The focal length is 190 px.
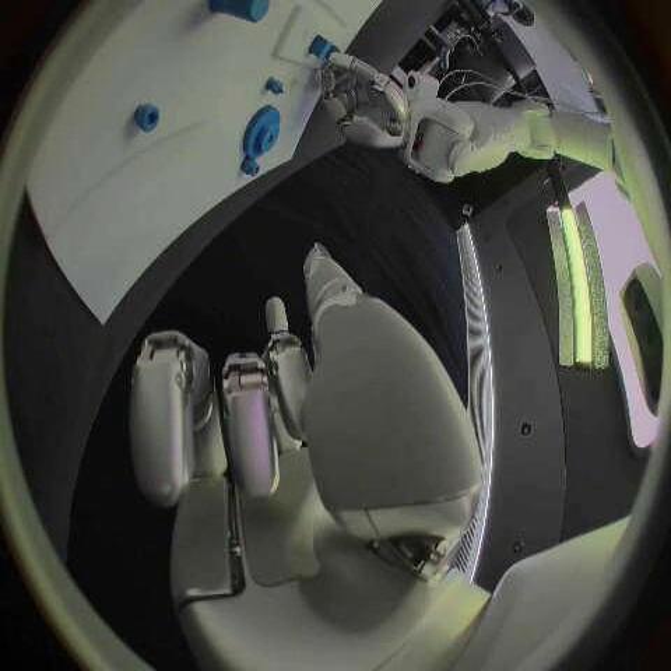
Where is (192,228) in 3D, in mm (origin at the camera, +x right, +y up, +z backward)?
(-190, 118, -204)

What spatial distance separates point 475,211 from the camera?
1.862 metres

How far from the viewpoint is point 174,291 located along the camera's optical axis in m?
0.231

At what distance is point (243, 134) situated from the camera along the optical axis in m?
0.162

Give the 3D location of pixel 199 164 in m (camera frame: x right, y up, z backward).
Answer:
(-0.133, 0.140, -0.134)

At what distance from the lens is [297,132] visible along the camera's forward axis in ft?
0.865

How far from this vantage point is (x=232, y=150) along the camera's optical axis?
16.5 centimetres

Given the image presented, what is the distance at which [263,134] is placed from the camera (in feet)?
0.564

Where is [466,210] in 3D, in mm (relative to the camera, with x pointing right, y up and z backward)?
(1838, 1353, -1938)

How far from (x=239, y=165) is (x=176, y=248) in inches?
4.83

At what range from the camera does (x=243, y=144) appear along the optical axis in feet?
0.568

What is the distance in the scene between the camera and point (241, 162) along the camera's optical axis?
0.648 ft

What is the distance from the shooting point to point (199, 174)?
5.65 inches
